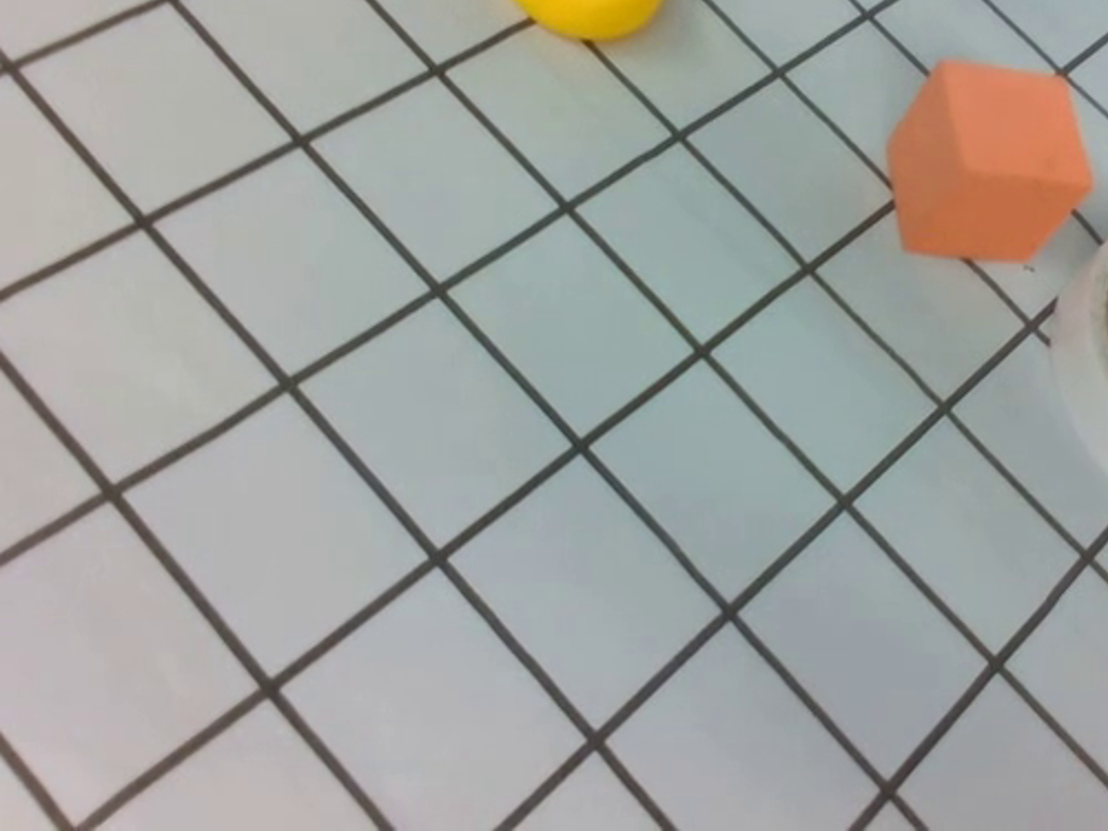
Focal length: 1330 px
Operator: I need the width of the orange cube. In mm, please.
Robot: 52 millimetres
